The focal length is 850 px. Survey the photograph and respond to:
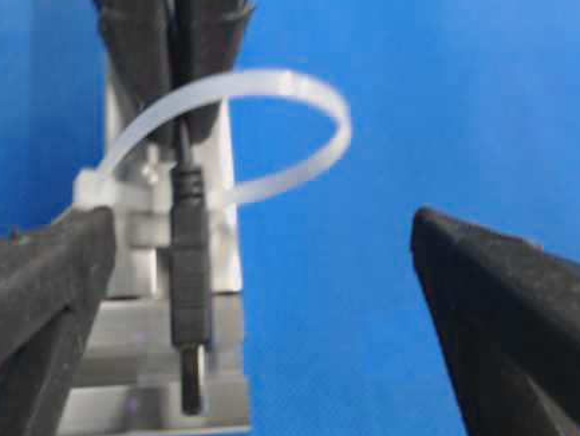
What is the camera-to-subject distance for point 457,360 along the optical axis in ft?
0.438

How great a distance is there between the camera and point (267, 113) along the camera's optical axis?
24.2 centimetres

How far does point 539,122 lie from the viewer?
25.4 centimetres

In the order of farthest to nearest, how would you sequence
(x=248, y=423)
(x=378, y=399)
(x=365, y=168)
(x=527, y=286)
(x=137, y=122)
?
(x=365, y=168)
(x=378, y=399)
(x=248, y=423)
(x=137, y=122)
(x=527, y=286)

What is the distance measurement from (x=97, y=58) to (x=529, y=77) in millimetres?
130

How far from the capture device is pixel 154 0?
159 millimetres

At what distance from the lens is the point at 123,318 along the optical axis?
182 mm

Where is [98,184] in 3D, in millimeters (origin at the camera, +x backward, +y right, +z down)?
(-181, -41, -7)

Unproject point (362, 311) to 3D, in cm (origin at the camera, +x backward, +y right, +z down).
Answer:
(-22.1, 1.9, 2.4)

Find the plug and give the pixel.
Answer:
[189, 282]

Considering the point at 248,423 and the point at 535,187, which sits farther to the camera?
the point at 535,187

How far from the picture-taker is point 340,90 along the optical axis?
0.817 ft

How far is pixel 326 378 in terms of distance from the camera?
0.696 ft

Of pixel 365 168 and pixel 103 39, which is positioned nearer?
pixel 103 39

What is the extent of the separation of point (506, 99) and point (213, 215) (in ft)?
0.353

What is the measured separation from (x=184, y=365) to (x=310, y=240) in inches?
3.05

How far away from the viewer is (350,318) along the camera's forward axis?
0.220 meters

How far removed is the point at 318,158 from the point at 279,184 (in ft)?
0.043
